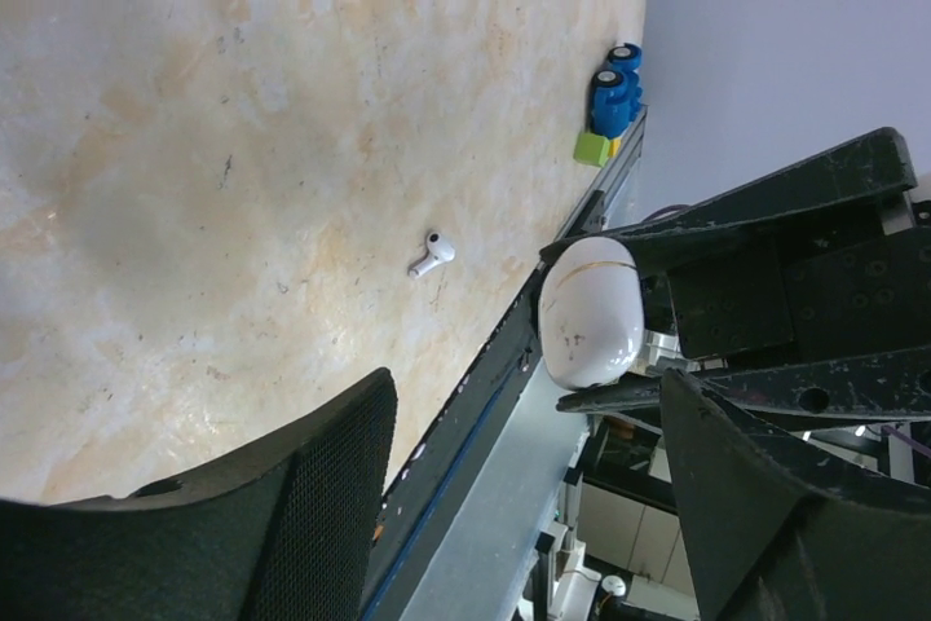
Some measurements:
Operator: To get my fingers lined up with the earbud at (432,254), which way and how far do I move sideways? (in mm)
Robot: Something like 53 millimetres to the left.
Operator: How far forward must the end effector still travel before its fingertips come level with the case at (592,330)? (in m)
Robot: Approx. 0.017 metres.
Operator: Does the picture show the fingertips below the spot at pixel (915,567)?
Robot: No.
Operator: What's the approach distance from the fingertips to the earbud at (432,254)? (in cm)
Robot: Approximately 14.1 centimetres.
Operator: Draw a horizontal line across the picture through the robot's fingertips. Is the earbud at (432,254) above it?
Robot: Yes.
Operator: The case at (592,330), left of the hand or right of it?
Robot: Hmm, right.
